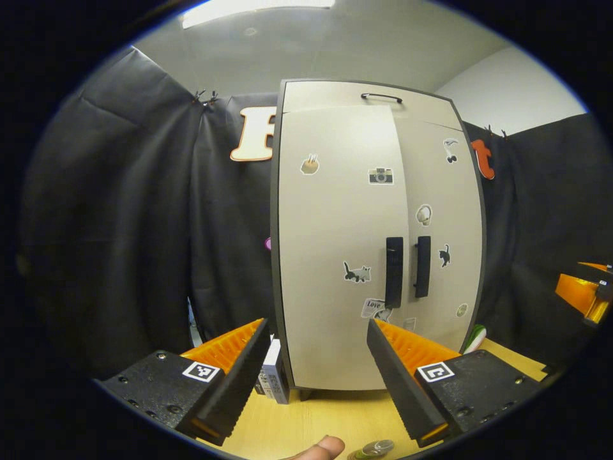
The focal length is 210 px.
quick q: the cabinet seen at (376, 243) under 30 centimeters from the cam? No.
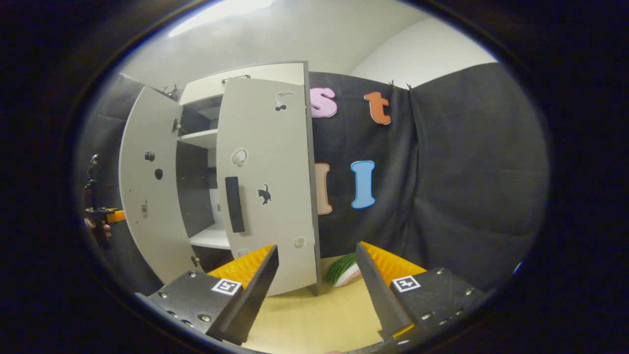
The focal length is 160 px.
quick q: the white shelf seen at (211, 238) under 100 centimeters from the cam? Yes.
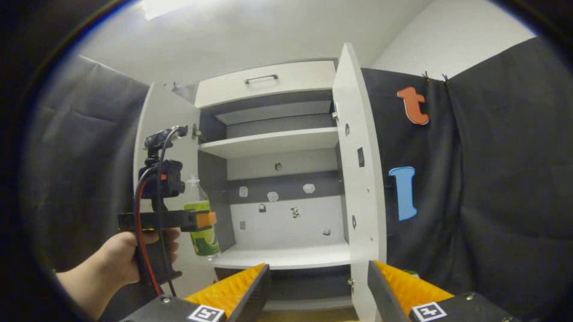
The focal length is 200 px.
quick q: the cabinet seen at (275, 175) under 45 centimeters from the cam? No.
